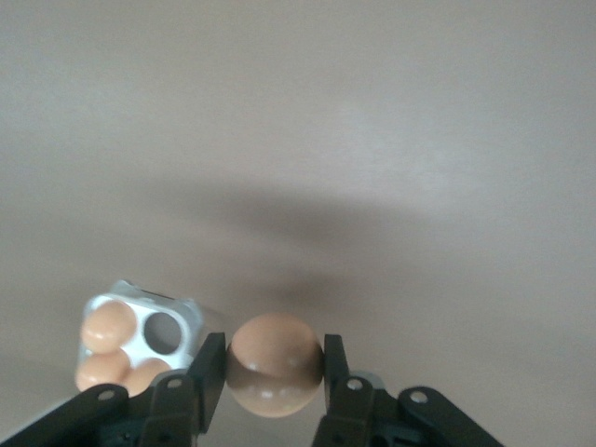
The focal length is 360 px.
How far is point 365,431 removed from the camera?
0.090m

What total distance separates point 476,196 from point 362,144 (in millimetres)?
105

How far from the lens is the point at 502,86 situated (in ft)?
0.948

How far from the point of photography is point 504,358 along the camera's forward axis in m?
0.312

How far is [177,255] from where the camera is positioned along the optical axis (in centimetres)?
34.8

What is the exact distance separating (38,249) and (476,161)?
432 millimetres

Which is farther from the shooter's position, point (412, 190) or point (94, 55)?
point (94, 55)

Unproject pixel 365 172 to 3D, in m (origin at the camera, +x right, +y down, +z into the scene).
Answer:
(0.056, -0.045, 0.313)

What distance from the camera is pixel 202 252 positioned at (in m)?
0.344

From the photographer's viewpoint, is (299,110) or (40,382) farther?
(40,382)

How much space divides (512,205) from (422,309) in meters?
0.116

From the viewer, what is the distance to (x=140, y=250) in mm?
353

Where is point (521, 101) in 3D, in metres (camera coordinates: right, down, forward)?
(0.179, -0.099, 0.288)

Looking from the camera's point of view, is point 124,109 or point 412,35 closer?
point 412,35

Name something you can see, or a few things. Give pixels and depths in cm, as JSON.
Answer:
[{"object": "egg", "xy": [275, 363], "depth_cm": 13.8}]

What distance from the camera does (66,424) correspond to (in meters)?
0.097

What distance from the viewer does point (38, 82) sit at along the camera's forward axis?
0.350 m

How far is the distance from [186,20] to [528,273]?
37.2 centimetres
